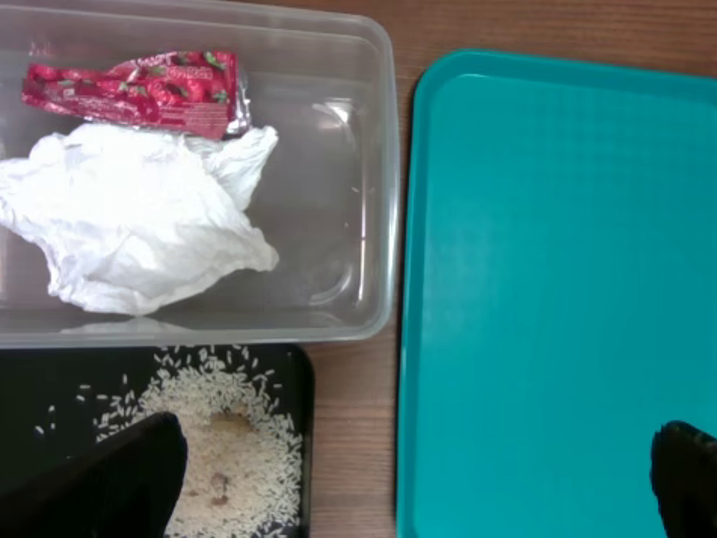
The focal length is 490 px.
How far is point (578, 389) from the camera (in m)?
0.404
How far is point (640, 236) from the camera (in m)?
0.419
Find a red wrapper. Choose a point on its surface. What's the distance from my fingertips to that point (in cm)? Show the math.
Where the fingertips would meet: pixel (415, 441), depth ~ 9.5 cm
Red wrapper: pixel (169, 91), depth ~ 32.1 cm
Ahead = object depth - fingertip depth = 32.1 - 9.5 = 22.6 cm
Right of the fingertips ~ -16.4 cm
Down from the fingertips ~ -15.0 cm
Straight-line distance = sqrt(ahead**2 + right**2 + down**2) = sqrt(22.6**2 + (-16.4)**2 + (-15.0)**2) = 31.7 cm
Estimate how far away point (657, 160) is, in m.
0.423
